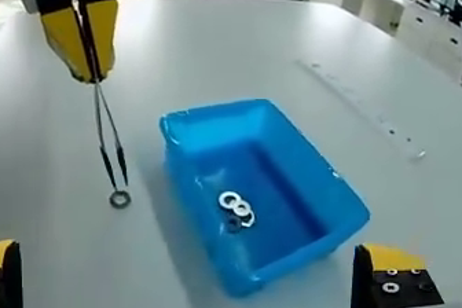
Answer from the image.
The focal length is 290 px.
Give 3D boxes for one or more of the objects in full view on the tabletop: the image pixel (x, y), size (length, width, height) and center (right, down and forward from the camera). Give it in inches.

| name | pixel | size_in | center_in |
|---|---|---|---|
| blue plastic tray | [304, 209] | [6.6, 5.0, 2.1] | [0.9, 1.1, 9.8] |

